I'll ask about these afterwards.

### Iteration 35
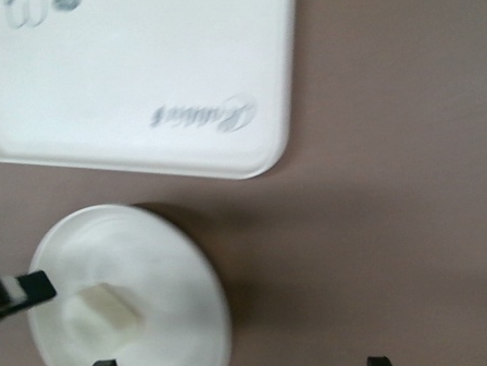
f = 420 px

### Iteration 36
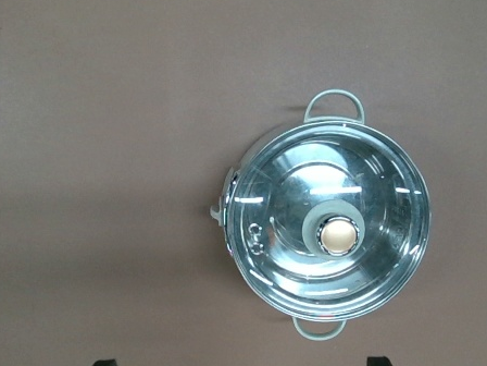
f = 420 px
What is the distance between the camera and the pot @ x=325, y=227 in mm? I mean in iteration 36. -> From the lens, the pot @ x=325, y=227 is about 444 mm away.
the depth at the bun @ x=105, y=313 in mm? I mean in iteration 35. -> The camera sees the bun @ x=105, y=313 at a depth of 357 mm.
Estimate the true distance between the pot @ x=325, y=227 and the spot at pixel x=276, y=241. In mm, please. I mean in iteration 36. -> The straight-line distance between the pot @ x=325, y=227 and the spot at pixel x=276, y=241 is 134 mm.
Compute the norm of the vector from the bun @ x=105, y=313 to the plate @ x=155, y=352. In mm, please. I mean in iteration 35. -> The bun @ x=105, y=313 and the plate @ x=155, y=352 are 53 mm apart.
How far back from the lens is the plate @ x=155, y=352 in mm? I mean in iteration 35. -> The estimated depth of the plate @ x=155, y=352 from the camera is 360 mm.
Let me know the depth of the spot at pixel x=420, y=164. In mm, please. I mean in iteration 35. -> In camera coordinates, the spot at pixel x=420, y=164 has a depth of 285 mm.
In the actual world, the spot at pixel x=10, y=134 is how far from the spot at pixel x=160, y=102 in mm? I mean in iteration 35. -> Straight-line distance, the spot at pixel x=10, y=134 to the spot at pixel x=160, y=102: 159 mm.
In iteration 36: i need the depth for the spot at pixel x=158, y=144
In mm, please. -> The distance between the lens and the spot at pixel x=158, y=144 is 611 mm.
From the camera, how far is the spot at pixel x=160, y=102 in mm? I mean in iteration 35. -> The range from the camera to the spot at pixel x=160, y=102 is 346 mm.
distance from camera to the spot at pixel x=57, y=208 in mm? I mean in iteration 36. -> The distance from the camera to the spot at pixel x=57, y=208 is 623 mm.
